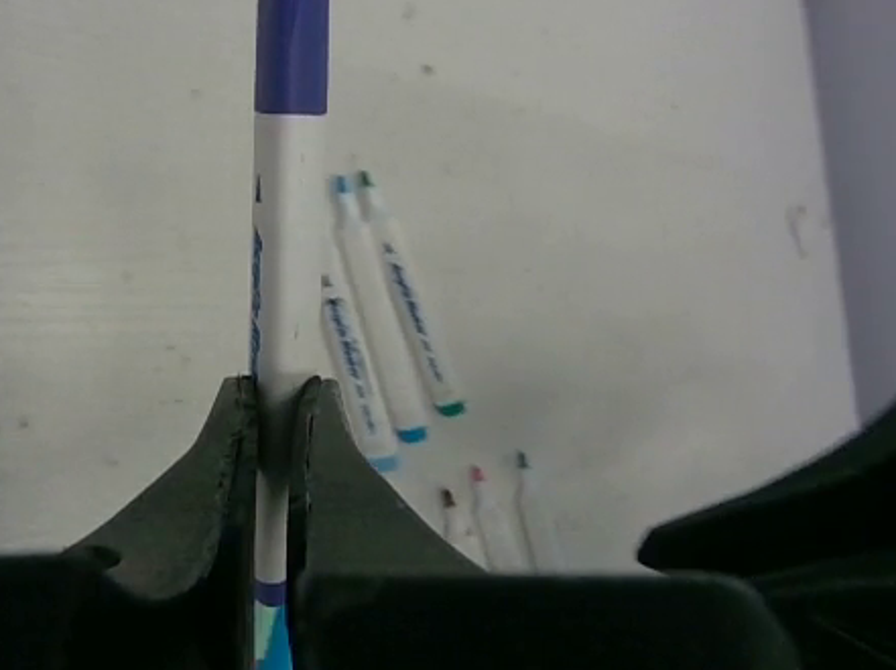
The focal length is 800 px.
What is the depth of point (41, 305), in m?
0.237
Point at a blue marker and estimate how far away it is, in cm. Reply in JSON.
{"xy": [281, 352], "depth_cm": 13.1}
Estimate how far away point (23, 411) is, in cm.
22.9
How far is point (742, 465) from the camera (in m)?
0.530
